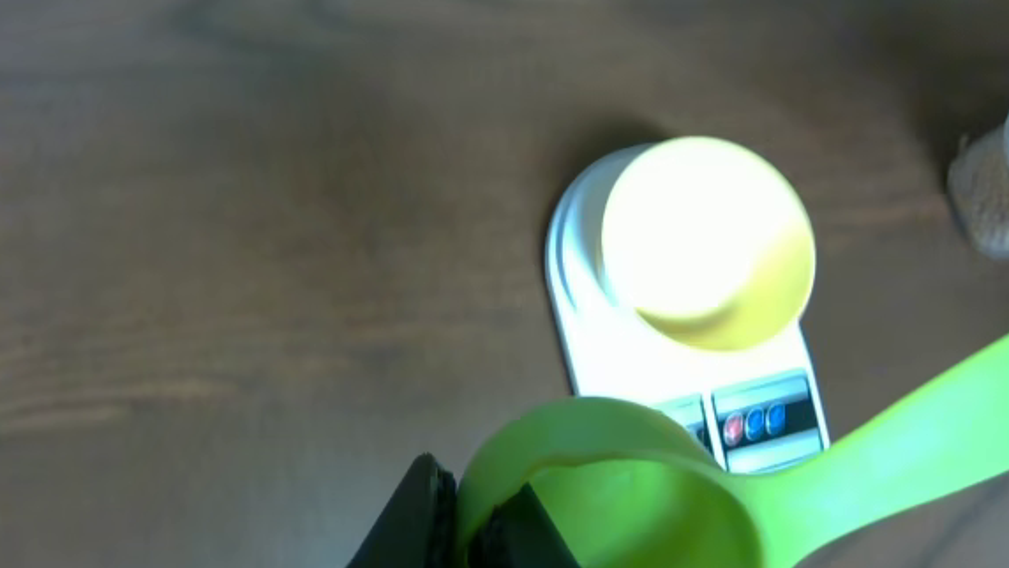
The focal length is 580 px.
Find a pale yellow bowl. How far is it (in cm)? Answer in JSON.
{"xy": [708, 251], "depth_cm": 34.5}
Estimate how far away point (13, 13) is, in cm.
37.2
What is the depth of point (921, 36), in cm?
45.9
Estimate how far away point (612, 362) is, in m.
0.345
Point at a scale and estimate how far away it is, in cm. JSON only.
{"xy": [739, 397], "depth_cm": 35.1}
